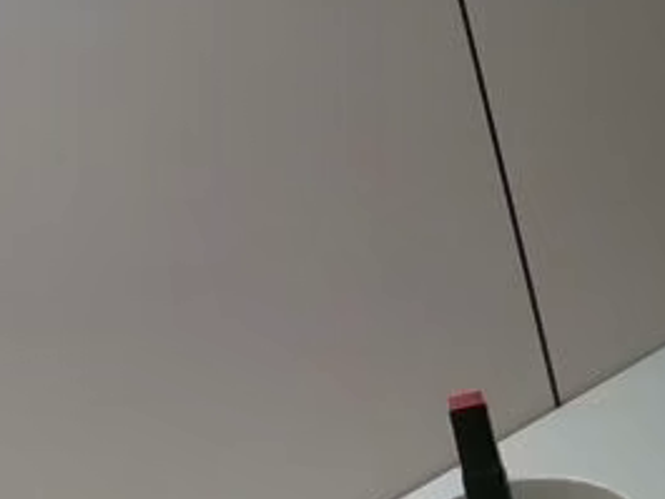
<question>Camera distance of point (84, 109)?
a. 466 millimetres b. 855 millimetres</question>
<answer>a.</answer>
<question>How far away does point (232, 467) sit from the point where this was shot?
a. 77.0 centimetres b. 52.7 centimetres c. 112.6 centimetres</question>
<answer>b.</answer>
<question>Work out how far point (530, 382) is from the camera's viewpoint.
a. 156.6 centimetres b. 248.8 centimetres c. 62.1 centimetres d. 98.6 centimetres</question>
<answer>c.</answer>
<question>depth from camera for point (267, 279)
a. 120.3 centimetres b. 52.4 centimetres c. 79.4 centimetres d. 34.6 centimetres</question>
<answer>b.</answer>
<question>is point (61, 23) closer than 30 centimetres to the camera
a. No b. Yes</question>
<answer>a.</answer>
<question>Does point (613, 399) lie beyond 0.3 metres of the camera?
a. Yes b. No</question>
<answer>a.</answer>
